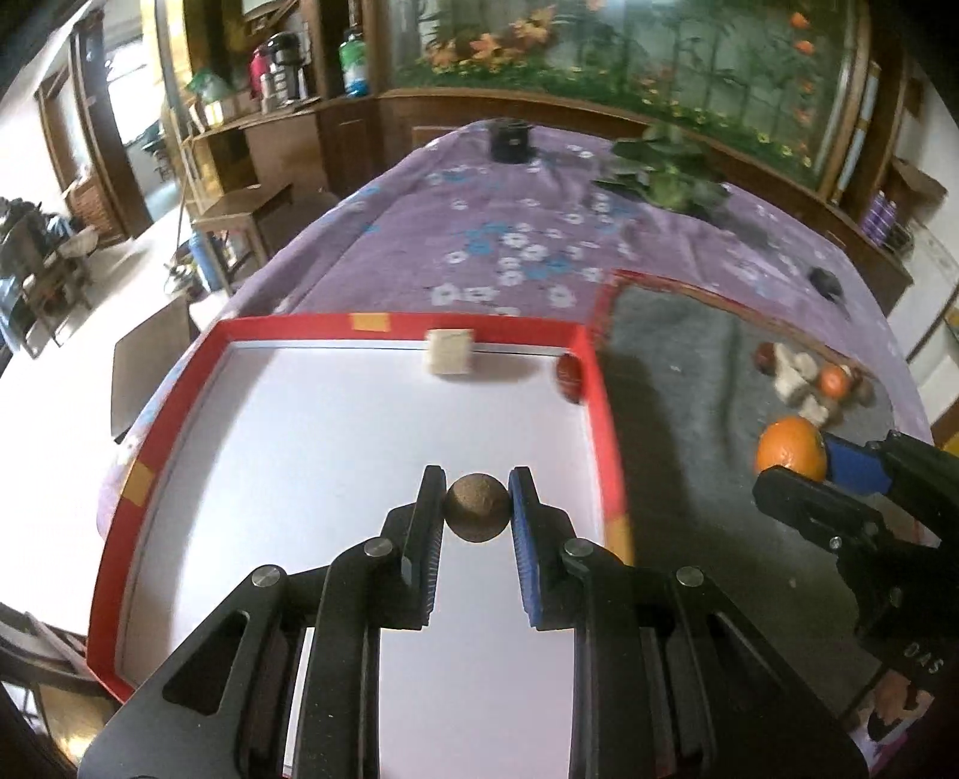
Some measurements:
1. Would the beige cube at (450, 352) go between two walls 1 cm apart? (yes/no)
no
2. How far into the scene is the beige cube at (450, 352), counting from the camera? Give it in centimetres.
20.8 cm
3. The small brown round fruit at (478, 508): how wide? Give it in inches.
0.8 in
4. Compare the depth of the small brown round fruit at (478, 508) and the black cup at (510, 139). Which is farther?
the black cup
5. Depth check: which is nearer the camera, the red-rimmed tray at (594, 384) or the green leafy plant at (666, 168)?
the red-rimmed tray
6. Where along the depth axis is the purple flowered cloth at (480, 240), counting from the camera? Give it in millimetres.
324 mm
